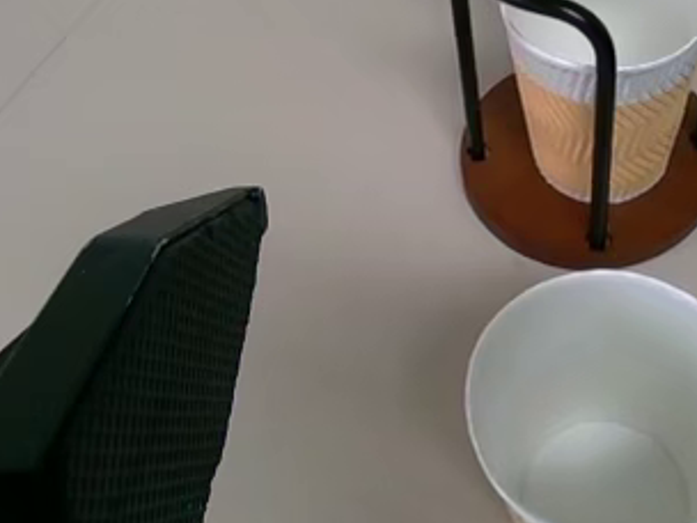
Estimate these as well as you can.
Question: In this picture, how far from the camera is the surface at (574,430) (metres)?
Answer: It's 0.301 metres away.

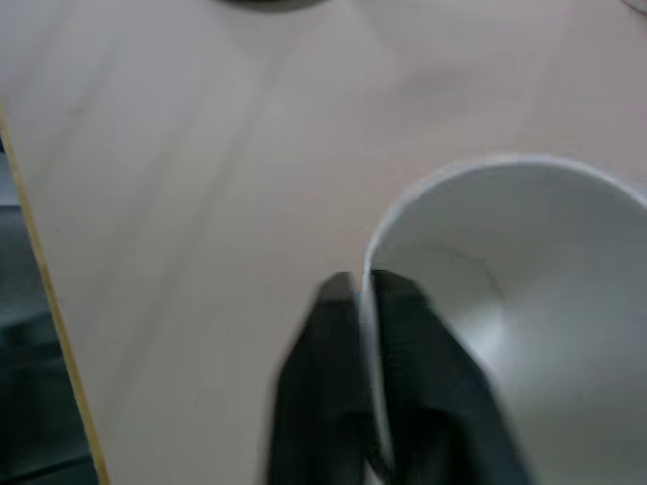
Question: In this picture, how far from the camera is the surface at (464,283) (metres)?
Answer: It's 0.130 metres away.

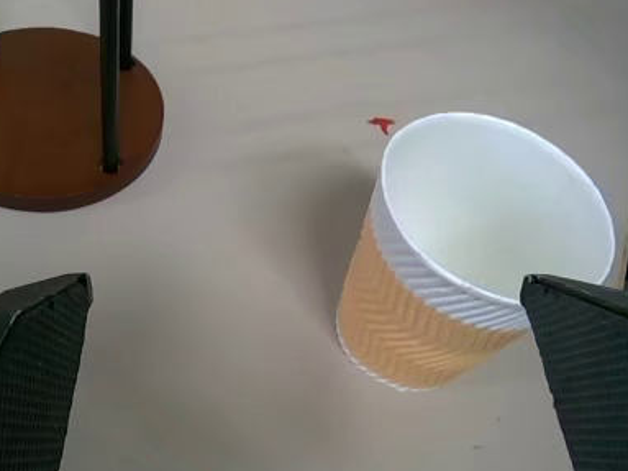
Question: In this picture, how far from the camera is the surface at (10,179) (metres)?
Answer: It's 0.256 metres away.

